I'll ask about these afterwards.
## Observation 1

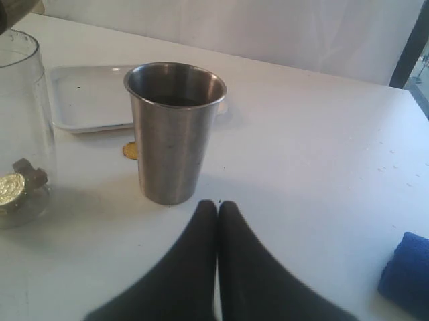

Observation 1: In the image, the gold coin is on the left.
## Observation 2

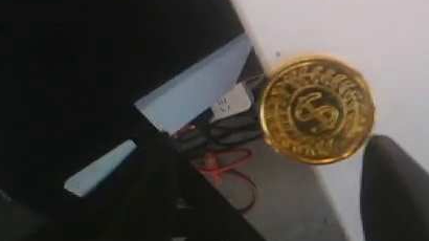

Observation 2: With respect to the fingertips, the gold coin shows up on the right side of the frame.
